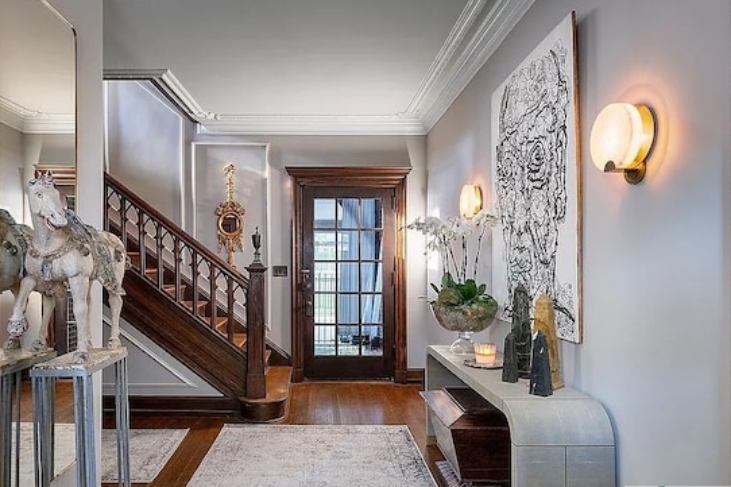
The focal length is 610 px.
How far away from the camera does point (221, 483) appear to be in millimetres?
3192

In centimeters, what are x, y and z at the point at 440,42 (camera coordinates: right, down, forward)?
(49, -134, 410)

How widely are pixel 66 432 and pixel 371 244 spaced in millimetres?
4206

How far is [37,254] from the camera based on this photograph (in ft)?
6.49

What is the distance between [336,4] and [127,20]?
129 centimetres

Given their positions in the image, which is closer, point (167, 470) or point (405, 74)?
point (167, 470)

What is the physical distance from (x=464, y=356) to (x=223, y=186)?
3.69 m

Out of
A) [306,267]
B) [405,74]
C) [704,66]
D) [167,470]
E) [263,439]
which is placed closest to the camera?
[704,66]

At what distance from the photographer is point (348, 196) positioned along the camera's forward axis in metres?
6.21

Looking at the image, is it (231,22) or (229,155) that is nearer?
(231,22)

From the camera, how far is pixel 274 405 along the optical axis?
14.9 ft

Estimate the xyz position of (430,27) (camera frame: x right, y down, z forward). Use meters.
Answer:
(0.40, -1.34, 3.83)

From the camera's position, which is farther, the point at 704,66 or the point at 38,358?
the point at 38,358

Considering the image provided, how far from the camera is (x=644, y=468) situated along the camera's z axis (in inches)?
79.5

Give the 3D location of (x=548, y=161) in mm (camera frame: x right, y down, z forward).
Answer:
(822, -370, 2785)

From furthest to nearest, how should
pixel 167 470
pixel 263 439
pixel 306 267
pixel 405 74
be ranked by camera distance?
1. pixel 306 267
2. pixel 405 74
3. pixel 263 439
4. pixel 167 470

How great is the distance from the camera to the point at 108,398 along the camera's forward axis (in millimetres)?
4843

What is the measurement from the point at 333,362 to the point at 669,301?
4615mm

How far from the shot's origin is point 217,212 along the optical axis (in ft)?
20.0

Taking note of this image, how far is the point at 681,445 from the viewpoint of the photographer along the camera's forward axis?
182 cm

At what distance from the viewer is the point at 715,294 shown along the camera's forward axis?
1651 millimetres

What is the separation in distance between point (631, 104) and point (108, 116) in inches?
212

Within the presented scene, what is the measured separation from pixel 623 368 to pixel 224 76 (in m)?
3.70
